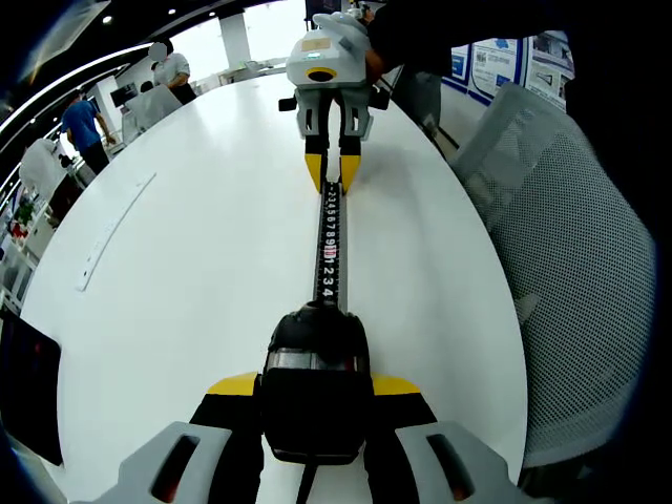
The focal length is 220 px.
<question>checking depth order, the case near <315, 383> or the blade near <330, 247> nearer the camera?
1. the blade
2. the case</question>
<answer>2</answer>
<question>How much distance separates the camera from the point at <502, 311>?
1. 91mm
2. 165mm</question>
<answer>2</answer>
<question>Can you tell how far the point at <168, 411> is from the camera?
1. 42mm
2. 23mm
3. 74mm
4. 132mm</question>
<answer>4</answer>
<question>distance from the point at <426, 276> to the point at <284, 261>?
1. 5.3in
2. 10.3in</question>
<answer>1</answer>
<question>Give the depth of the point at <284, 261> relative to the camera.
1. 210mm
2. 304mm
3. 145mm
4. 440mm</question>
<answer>1</answer>
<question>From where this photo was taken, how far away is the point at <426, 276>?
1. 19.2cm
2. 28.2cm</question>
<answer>1</answer>
